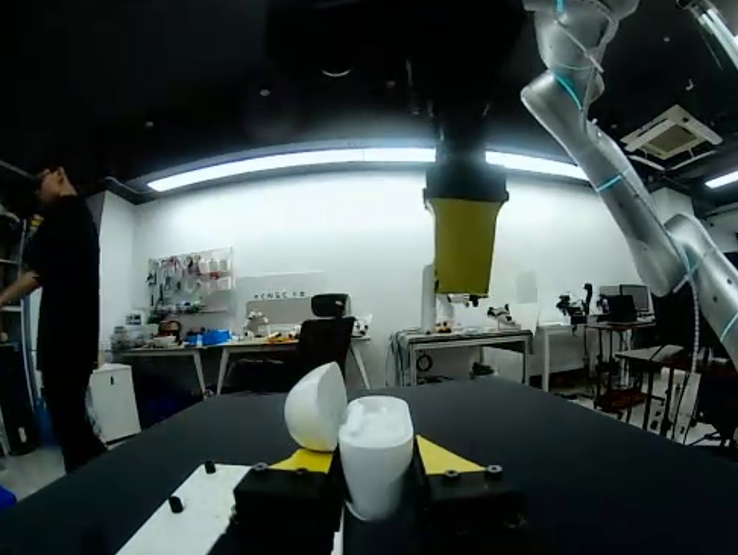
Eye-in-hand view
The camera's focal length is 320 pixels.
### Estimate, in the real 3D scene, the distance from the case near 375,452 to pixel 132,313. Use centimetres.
391.7

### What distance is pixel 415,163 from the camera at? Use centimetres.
334.5

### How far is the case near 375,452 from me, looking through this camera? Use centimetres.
8.5

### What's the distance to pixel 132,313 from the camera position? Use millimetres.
2913

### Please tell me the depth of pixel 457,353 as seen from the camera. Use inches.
119.2

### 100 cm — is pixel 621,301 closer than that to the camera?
No.

